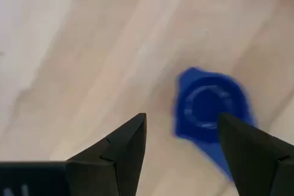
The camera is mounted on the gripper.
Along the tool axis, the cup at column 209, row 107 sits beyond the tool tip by 2.9 cm.
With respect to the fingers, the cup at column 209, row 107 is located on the right.
